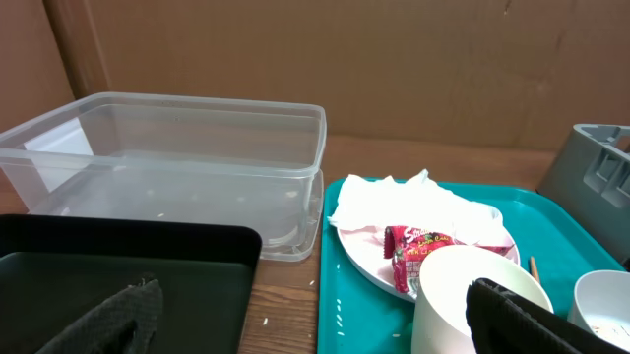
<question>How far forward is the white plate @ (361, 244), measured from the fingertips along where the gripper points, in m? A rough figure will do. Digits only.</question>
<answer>0.20</answer>
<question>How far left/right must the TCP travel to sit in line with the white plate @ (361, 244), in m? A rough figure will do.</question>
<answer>0.05 right</answer>
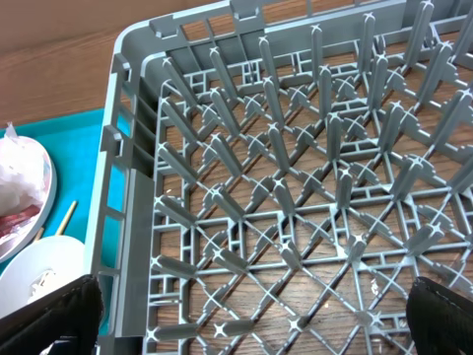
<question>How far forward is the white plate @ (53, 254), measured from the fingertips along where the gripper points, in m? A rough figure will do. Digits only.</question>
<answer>0.21</answer>
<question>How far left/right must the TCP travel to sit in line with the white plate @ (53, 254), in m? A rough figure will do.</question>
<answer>0.22 left</answer>
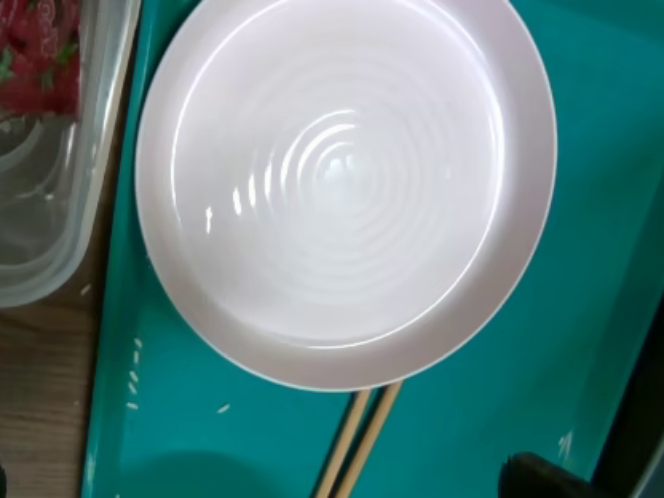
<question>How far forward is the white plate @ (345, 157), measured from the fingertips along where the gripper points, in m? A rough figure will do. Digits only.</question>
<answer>0.16</answer>
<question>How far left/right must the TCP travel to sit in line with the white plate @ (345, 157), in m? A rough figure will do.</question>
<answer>0.04 right</answer>
